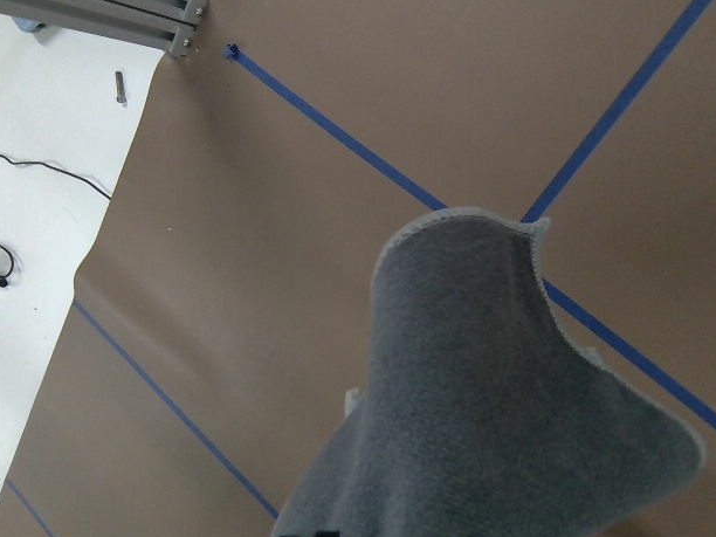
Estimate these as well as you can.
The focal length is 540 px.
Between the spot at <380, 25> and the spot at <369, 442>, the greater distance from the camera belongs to the spot at <380, 25>.
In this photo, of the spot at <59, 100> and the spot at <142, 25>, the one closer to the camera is the spot at <142, 25>.
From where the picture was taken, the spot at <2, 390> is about 103.4 cm away.
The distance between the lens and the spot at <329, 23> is 48.0 cm.
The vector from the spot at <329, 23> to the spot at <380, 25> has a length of 5.1 cm.
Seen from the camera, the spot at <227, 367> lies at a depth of 61.1 cm.
